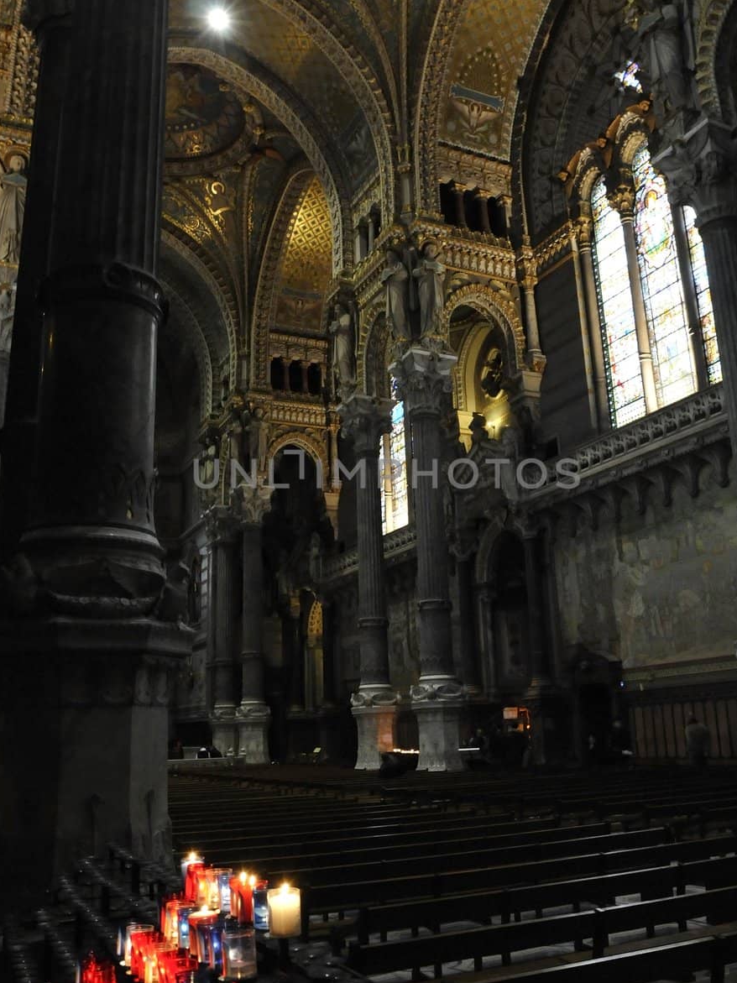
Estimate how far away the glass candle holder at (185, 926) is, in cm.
237.7
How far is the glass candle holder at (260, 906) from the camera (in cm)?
262.5
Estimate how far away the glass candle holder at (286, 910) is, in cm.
244.7
